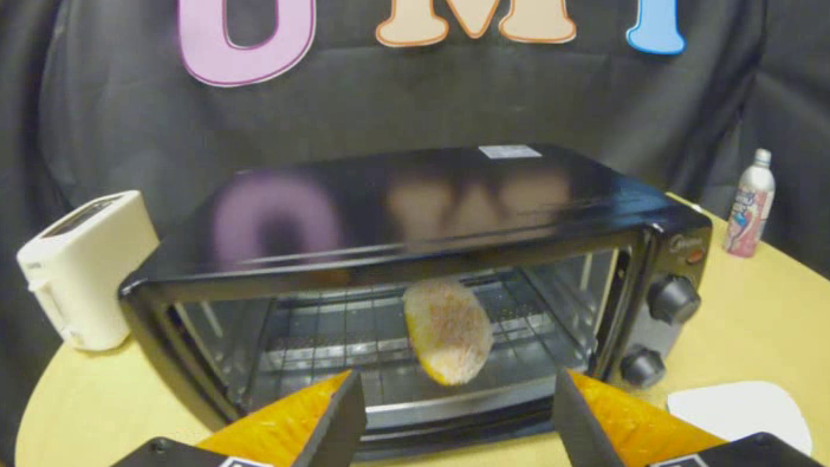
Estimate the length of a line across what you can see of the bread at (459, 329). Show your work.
Actual span ~ 5.1 cm
Edges: (409, 339), (491, 324)
Span in pixels = sqrt((491 - 409)**2 + (339 - 324)**2) = 83 px
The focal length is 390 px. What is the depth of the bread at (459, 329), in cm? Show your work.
Distance = focal length * actual span / span in pixels = 390 * 5.1 / 83 = 24.0 cm
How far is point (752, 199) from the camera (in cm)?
47.6
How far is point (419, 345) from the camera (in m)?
0.219
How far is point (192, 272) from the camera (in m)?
0.139
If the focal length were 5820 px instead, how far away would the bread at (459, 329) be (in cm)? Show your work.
Distance = focal length * actual span / span in pixels = 5820 * 5.1 / 83 = 357.6 cm
